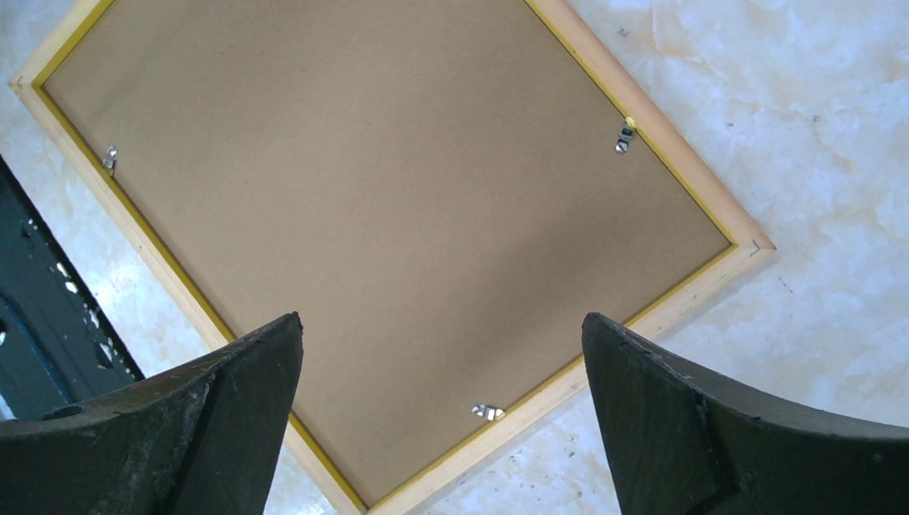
<question>Along the approach axis only, how far from the fingertips to the metal clip seen at 626,134 (centimeters)? Reply in plain English.</question>
<answer>Counting only the direction the gripper points, the metal clip seen at 626,134 is ahead of the jaw tips by 16.6 cm.</answer>
<question>Estimate how far the metal clip seen at 626,134 sits to the left or right of the gripper tips. In centimeters, please. Reply in plain English.</question>
<answer>In the left-right direction, the metal clip seen at 626,134 is displaced from the claw by 11.2 cm to the right.</answer>
